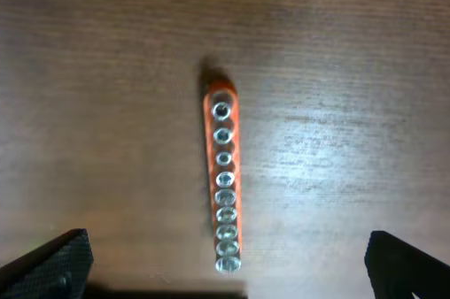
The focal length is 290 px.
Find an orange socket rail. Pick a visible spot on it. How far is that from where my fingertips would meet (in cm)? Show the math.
Where the fingertips would meet: pixel (224, 244), depth ≈ 9.5 cm
Orange socket rail: pixel (221, 99), depth ≈ 13.3 cm
Forward = object depth - fingertip depth = 13.3 - 9.5 = 3.8 cm
Right of the fingertips ≈ -0.2 cm
Down from the fingertips ≈ -5.3 cm
Total distance = √(forward² + right² + down²) = √(3.8² + (-0.2)² + (-5.3)²) = 6.5 cm
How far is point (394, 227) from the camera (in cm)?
19.6
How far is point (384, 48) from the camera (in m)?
0.13
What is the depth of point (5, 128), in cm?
15.2
